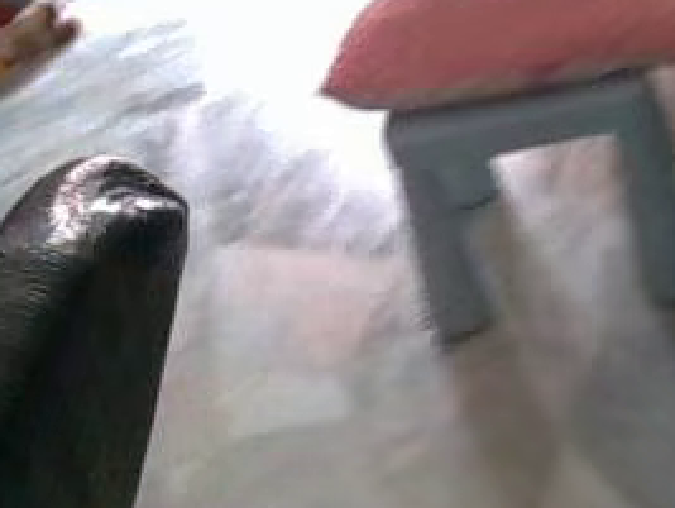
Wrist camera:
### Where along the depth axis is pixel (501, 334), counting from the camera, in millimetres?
1242

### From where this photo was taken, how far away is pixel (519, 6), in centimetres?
108.6

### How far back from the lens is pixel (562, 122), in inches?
41.1

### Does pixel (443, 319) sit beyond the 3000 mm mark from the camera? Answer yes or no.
no

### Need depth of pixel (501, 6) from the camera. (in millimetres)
1098

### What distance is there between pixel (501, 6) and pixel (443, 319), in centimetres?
38.2

